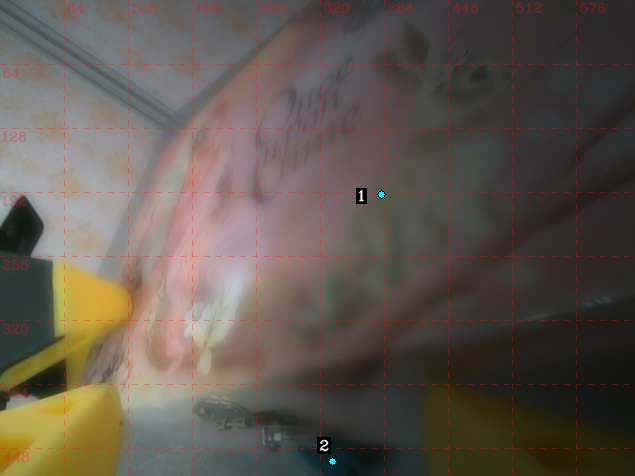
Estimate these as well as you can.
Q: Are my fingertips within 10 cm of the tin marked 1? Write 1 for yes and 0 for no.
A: 1
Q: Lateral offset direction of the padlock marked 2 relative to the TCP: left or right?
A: right
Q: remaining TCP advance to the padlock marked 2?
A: 4.1 cm
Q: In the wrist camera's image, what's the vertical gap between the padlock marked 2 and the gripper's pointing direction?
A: 7.2 cm down
